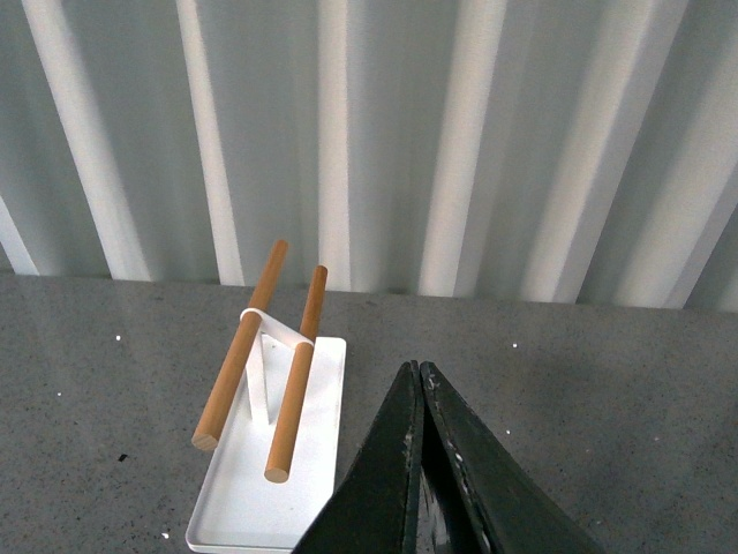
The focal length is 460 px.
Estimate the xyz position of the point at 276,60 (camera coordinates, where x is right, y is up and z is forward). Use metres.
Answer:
(-0.105, 0.252, 0.518)

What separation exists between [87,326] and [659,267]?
2.489 ft

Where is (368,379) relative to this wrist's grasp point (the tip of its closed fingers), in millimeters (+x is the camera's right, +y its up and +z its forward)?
(-9, -84, 409)

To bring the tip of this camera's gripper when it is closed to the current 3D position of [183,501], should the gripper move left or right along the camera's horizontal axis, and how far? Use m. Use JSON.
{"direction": "left", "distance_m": 0.160}

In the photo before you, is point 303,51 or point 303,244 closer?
point 303,51

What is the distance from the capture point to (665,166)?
1.880ft

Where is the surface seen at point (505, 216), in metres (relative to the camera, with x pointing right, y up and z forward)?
(0.183, 0.090, 0.614)

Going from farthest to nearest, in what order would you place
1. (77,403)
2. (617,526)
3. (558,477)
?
(77,403), (558,477), (617,526)

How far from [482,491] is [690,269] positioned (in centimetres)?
70.9

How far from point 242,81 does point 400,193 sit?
0.231 m

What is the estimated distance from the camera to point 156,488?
0.382m

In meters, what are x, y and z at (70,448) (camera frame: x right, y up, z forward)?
(-0.270, -0.149, 0.413)

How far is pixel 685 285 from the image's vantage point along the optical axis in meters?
0.648

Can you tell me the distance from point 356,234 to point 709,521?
45.7 centimetres

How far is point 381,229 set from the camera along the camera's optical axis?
0.619 metres

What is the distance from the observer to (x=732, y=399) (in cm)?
51.7

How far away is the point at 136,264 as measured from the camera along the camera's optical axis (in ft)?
2.100

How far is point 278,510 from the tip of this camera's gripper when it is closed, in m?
0.324

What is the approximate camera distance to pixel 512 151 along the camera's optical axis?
0.560 meters

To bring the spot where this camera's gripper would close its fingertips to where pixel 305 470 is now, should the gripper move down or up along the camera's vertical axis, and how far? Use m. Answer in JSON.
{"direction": "down", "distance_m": 0.142}

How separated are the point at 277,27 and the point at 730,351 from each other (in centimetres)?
68.6

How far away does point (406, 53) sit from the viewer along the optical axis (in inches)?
19.76

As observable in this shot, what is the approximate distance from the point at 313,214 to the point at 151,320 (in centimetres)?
24.8

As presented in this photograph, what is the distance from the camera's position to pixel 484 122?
1.706 ft

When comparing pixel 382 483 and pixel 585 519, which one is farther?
pixel 585 519

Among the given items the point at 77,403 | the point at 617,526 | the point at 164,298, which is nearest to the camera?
the point at 617,526

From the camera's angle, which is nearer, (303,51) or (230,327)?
(303,51)
